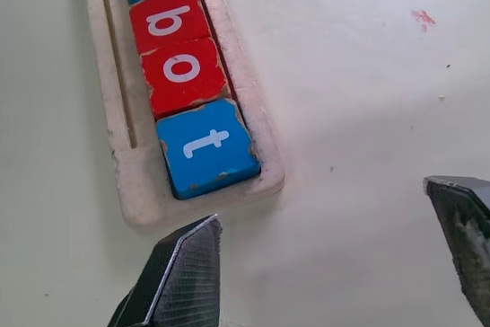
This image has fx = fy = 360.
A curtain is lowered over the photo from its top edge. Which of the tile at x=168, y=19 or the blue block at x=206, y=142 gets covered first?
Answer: The tile.
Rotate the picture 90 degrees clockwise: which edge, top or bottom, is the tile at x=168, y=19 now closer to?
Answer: Top.
